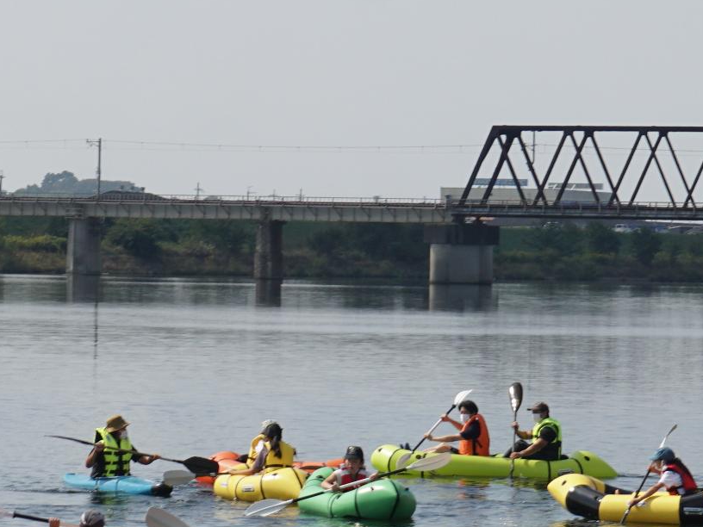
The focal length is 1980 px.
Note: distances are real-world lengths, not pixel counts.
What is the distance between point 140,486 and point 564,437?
14.8 metres

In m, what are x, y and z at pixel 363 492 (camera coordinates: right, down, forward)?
(0.19, 3.76, 32.45)

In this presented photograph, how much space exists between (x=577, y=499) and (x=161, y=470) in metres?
10.5

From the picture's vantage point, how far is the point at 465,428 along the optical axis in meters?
38.8

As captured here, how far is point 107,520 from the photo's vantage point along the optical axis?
1317 inches

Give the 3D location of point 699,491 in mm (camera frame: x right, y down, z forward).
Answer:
(5811, 3816, 32817)

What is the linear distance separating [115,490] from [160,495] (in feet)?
3.14

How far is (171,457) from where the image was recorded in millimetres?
43216

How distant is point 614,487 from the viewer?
34.3m

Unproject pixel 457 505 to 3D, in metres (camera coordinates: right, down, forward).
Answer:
(1.88, 4.32, 35.18)

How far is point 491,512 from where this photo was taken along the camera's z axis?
34359 mm

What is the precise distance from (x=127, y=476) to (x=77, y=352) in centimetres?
3935

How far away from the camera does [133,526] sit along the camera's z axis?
32635 millimetres

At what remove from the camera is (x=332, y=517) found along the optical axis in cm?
3282

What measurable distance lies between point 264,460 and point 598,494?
247 inches

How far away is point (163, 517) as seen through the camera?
26.1m

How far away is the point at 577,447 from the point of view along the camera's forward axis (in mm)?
45229
